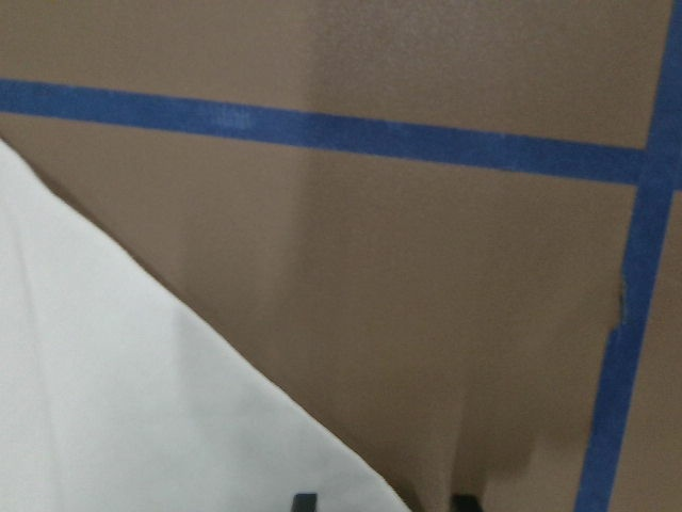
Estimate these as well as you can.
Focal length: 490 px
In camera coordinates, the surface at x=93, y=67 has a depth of 14.6 cm.
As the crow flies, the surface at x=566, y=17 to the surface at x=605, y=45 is 1.3 cm.
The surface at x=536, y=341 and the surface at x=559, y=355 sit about 0.8 cm from each other.
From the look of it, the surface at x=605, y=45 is 13.4 cm from the camera.
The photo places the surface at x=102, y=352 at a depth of 15.4 cm.
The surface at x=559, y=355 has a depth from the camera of 14.6 cm.
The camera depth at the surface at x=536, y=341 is 14.6 cm.
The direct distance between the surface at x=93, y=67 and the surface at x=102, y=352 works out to 8.6 cm.
